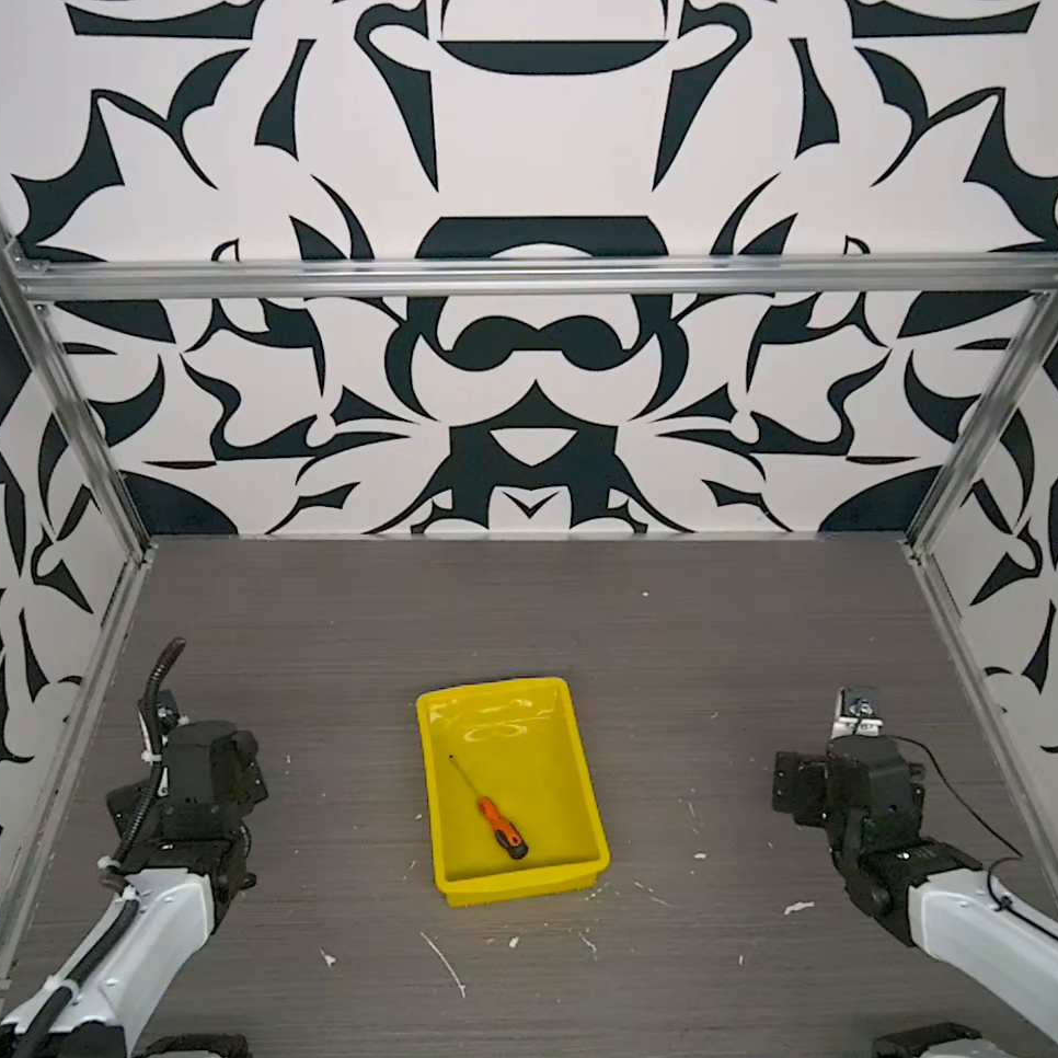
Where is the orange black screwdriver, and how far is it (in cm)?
(505, 838), 91.3 cm
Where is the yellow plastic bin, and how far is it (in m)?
(516, 811), 0.946 m
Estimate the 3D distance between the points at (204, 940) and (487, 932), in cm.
34.6
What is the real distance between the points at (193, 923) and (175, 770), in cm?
13.4
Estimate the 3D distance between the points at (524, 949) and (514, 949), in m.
0.012
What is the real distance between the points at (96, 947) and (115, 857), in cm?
16.8
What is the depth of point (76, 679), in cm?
111.5
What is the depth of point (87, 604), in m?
1.162
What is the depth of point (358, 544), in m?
1.263
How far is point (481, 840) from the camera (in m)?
0.929
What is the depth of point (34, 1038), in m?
0.422
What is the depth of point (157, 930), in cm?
54.6
